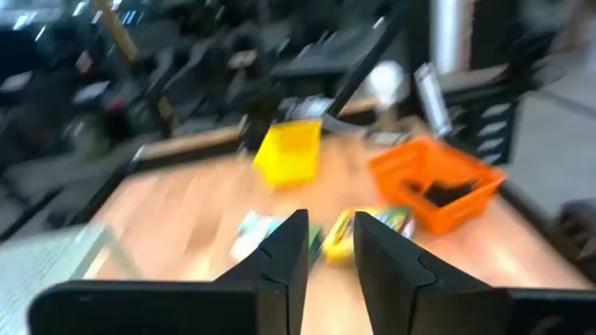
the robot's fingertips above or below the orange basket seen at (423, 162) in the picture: below
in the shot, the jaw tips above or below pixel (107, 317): above
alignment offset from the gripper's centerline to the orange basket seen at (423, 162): right 19 centimetres and down 10 centimetres
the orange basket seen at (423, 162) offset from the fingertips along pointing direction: 37 centimetres
